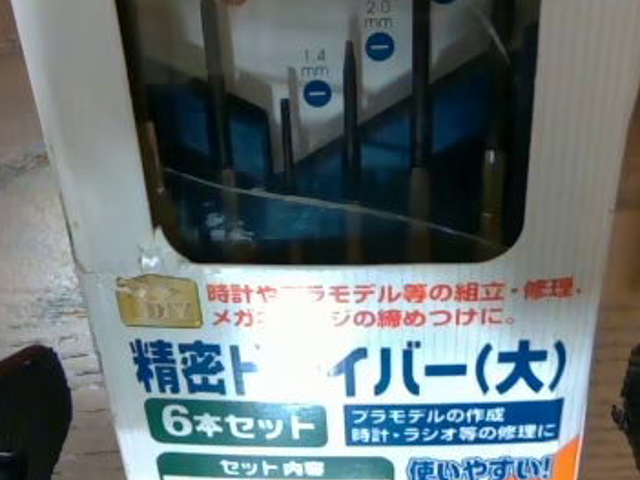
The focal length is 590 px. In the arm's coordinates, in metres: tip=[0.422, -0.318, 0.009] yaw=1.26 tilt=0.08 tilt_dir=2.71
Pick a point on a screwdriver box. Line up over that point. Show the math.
Screwdriver box: at (336, 26)
Going straight down, the gripper lands at: (332, 393)
Gap right in the picture ≈ 0.001 m
Gap up in the picture ≈ 0.056 m
Picture right, in the arm's axes = (cos(yaw), sin(yaw)) = (cos(1.26), sin(1.26)) = (0.306, 0.952)
Picture up, in the arm's axes = (-sin(yaw), cos(yaw)) = (-0.952, 0.306)
Move = gap right × picture right + gap up × picture up = 0.001 × (0.306, 0.952) + 0.056 × (-0.952, 0.306) = (-0.053, 0.018) m
New position = tip + move = (0.422, -0.318) + (-0.053, 0.018) = (0.369, -0.300) m
Length of the move = √((-0.053)² + 0.018²) = 0.056 m
Lined up to begin with (within 0.02 m)? 0.056 ≥ 0.02, so no
